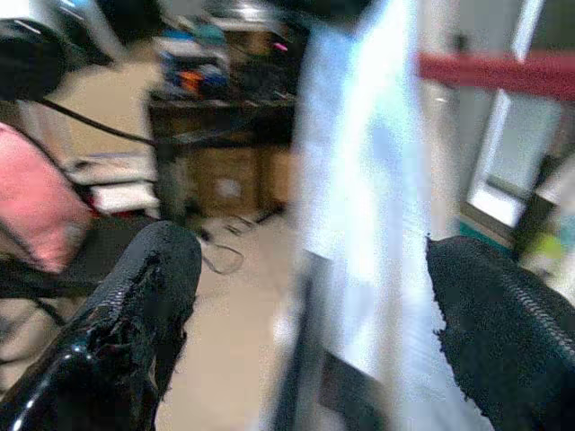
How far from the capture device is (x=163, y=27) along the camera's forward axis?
276 mm

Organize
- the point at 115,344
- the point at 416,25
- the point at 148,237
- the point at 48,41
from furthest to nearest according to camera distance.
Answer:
the point at 48,41 > the point at 416,25 > the point at 148,237 > the point at 115,344

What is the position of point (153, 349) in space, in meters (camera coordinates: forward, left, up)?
(0.068, 0.025, -0.026)

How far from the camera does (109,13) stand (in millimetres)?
260

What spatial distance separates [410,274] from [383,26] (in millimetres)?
86

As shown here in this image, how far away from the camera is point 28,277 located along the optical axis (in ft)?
2.889

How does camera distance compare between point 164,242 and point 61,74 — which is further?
point 61,74

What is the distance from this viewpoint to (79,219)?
3.194ft

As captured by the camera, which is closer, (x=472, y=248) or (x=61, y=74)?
(x=472, y=248)

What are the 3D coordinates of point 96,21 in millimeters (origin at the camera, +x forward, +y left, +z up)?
(261, 137, 137)

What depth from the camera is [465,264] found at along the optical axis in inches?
3.22

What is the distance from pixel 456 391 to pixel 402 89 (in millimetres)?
89

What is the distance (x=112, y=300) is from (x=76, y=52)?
0.279 metres

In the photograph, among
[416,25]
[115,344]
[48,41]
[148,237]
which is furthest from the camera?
[48,41]

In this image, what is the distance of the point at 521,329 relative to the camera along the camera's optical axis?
6.2cm

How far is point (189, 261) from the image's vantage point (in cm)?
9.2

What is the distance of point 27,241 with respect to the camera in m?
0.866

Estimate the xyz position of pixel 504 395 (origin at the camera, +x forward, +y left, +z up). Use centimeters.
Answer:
(6.5, -3.9, -3.3)

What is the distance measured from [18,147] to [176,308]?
104.1 cm

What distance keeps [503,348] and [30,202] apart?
1.030 m

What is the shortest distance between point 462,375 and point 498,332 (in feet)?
0.053

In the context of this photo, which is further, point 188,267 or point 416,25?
point 416,25

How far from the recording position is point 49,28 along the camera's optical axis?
0.254 metres
